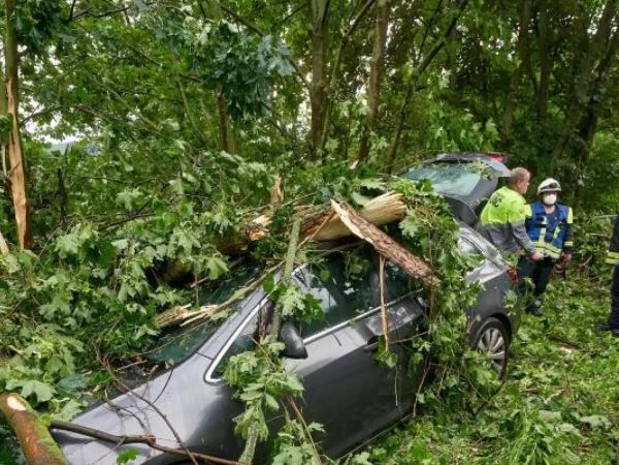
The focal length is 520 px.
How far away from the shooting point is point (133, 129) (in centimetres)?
478

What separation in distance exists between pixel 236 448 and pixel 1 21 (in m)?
4.37

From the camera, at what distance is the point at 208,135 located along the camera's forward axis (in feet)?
25.9

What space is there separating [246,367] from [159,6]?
10.4ft

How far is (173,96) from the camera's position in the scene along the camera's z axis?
813 centimetres

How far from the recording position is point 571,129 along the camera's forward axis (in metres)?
10.9

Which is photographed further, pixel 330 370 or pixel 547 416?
pixel 547 416

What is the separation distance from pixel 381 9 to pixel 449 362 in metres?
4.61

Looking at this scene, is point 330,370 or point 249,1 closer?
point 330,370

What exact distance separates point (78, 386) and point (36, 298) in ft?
3.15

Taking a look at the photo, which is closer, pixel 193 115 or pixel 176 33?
pixel 176 33

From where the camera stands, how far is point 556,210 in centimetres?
658

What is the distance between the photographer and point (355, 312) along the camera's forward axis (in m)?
3.48

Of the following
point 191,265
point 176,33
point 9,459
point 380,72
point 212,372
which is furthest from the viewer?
point 380,72

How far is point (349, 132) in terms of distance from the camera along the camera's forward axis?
7.09m

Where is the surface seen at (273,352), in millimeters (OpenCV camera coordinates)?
(-196, 650, 2788)

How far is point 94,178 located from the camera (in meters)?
5.02

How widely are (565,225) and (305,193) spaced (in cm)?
395

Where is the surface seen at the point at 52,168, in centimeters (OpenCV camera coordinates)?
(-276, -68, 533)

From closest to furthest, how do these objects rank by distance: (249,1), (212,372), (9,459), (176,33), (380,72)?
(9,459), (212,372), (176,33), (380,72), (249,1)

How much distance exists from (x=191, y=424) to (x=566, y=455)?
2.37 metres

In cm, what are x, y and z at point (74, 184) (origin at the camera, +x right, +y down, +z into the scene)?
(-251, -51, 534)

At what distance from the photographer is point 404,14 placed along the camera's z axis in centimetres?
877
